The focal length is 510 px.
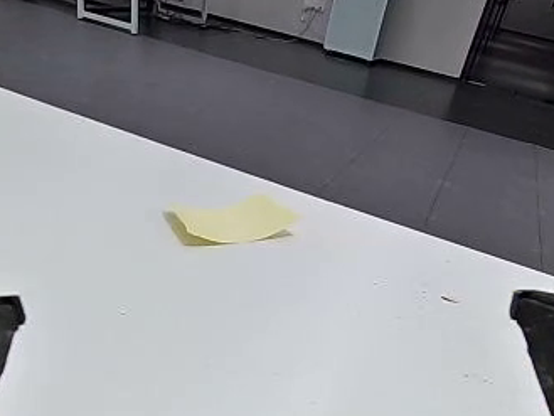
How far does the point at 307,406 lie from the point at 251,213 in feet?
0.684

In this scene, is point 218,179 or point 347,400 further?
point 218,179

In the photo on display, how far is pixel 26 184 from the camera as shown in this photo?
394 millimetres

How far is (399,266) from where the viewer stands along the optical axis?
1.230ft

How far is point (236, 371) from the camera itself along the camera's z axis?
240mm

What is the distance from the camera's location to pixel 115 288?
29.1 cm

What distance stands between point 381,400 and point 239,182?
27.8cm

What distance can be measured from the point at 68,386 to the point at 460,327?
0.746 ft

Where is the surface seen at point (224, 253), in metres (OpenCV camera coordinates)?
(-0.036, 0.031, 0.348)

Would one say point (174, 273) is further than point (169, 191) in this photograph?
No

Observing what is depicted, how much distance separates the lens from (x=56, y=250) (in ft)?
1.044

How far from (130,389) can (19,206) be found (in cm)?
19.7

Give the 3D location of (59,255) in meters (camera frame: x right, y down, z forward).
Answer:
(-0.131, 0.029, 0.314)

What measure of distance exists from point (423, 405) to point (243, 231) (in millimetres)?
188

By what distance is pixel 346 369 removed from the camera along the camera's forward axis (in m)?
0.255

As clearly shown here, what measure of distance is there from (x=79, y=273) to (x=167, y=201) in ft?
0.401

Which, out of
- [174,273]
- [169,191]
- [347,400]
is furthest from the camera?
[169,191]

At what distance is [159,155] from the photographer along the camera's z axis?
50.2 cm

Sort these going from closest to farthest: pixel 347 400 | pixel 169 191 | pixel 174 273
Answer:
1. pixel 347 400
2. pixel 174 273
3. pixel 169 191

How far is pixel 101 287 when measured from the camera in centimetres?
29.0

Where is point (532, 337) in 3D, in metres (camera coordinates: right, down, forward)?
(0.046, 0.023, 0.087)

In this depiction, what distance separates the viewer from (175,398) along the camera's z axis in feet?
0.712

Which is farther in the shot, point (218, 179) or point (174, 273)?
point (218, 179)
